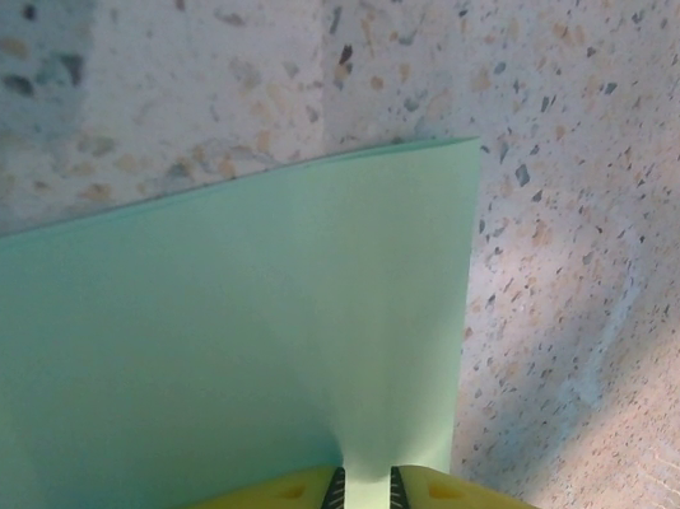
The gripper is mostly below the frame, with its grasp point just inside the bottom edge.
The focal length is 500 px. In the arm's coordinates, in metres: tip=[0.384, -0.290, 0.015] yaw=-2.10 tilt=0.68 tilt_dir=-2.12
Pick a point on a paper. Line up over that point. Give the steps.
Paper: at (170, 353)
Where the gripper would land: (356, 479)
Error right in the picture: about -0.029 m
Error up in the picture: about 0.040 m
Picture right, in the arm's axes = (cos(yaw), sin(yaw)) = (cos(-2.10), sin(-2.10)) = (-0.505, -0.863)
Picture up, in the arm's axes = (-sin(yaw), cos(yaw)) = (0.863, -0.505)
Move = error right * picture right + error up * picture up = -0.029 * (-0.505, -0.863) + 0.040 * (0.863, -0.505) = (0.049, 0.005) m
Target = tip + move = (0.384, -0.290) + (0.049, 0.005) = (0.433, -0.285) m
Distance to move = sqrt(0.049^2 + 0.005^2) = 0.049 m
Lined up before moving (within 0.02 m)? 0.049 >= 0.02, so no
